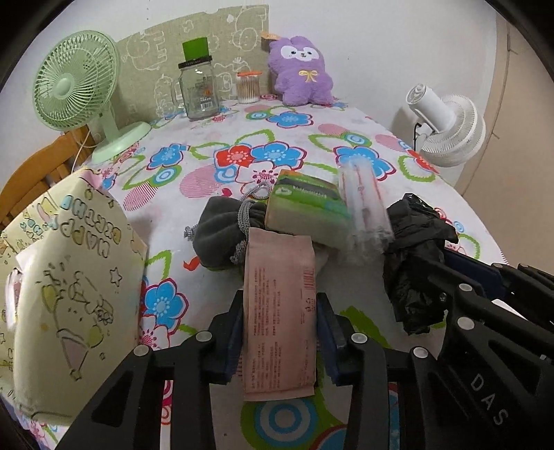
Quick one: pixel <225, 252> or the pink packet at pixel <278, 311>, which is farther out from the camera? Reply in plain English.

Comparing the pink packet at pixel <278, 311> with pixel <225, 252>, the object at greater depth is pixel <225, 252>.

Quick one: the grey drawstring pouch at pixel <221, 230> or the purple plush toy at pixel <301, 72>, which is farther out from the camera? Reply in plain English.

Comparing the purple plush toy at pixel <301, 72> with the grey drawstring pouch at pixel <221, 230>, the object at greater depth is the purple plush toy.

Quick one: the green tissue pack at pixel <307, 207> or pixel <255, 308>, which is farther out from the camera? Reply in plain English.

Comparing pixel <255, 308> with the green tissue pack at pixel <307, 207>, the object at greater depth is the green tissue pack at pixel <307, 207>.

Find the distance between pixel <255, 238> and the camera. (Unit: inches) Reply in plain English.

Pixel <255, 238> has a depth from the camera of 4.5 inches.

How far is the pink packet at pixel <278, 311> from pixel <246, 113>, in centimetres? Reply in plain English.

The 3D distance between the pink packet at pixel <278, 311> and pixel <246, 113> comes to 40.6 centimetres.

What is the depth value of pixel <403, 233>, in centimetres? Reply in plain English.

Looking through the camera, pixel <403, 233> is about 12.5 centimetres away.

